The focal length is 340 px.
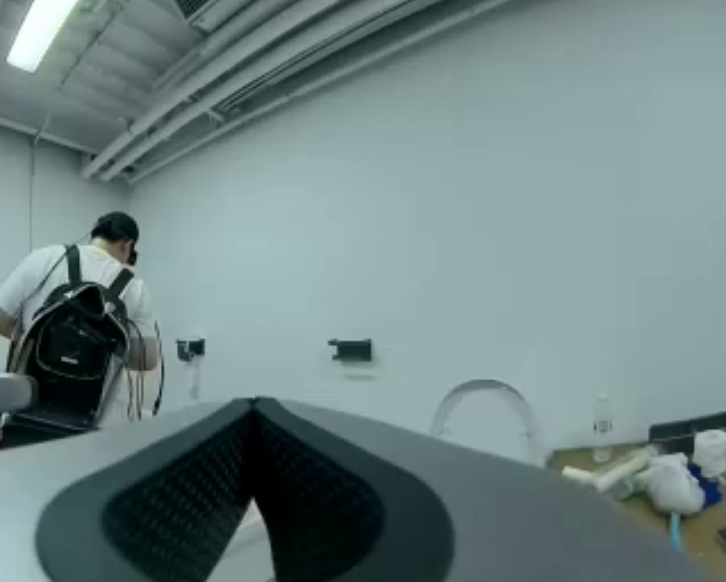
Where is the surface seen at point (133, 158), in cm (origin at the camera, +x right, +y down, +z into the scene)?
(-178.3, -103.3, 216.5)

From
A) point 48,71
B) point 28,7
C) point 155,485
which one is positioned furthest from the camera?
point 48,71

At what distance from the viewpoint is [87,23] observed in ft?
3.868

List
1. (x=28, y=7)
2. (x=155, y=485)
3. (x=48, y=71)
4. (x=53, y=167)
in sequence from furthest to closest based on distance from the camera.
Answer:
(x=53, y=167), (x=48, y=71), (x=28, y=7), (x=155, y=485)

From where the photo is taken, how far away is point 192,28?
4.893 ft

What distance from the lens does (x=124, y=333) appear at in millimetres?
861

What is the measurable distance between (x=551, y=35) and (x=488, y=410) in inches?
59.33

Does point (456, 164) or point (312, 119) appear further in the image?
point (312, 119)

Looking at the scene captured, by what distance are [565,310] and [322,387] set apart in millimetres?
1074

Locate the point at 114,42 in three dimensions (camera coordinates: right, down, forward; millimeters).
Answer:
(-1448, -1520, 1388)

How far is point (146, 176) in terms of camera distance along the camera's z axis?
100.31 inches

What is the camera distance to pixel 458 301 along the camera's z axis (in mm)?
1406

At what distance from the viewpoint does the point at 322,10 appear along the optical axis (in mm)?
1199

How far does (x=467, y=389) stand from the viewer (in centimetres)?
116.1

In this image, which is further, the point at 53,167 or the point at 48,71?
the point at 53,167

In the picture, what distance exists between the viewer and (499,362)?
52.20 inches

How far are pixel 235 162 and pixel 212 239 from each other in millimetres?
540

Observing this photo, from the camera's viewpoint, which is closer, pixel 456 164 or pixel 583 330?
pixel 583 330

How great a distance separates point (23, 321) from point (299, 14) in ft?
5.350

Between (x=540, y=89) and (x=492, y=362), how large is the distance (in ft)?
3.592

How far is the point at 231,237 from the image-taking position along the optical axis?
6.515ft

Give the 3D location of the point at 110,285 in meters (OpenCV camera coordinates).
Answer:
(-0.821, 0.006, 0.938)

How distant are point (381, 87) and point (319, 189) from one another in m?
0.618
